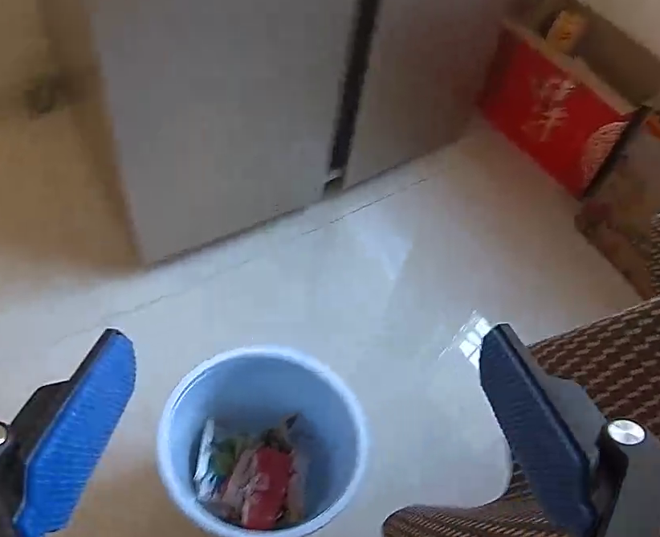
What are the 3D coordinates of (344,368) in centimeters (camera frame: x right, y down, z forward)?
(2.8, 18.6, 91.3)

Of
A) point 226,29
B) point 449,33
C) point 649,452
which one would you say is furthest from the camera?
point 449,33

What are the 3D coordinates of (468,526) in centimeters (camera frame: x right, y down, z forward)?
(12.0, 22.8, 38.2)

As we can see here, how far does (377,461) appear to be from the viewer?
0.823m

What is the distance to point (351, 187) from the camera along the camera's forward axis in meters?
1.167

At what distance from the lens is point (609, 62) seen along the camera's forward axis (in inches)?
45.92

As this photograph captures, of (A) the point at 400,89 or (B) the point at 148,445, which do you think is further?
(A) the point at 400,89

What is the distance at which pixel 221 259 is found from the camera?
39.48 inches

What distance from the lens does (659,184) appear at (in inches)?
37.11

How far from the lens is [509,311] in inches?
40.95

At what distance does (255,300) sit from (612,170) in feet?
2.862

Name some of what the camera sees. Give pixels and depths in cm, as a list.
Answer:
- blue bin (262,444): 72.6 cm

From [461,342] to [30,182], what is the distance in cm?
103.9

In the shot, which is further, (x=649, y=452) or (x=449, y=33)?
(x=449, y=33)

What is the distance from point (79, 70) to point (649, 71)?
1.366 m

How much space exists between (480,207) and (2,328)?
111.8cm

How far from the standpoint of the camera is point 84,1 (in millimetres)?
469

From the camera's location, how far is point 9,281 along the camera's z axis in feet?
2.883
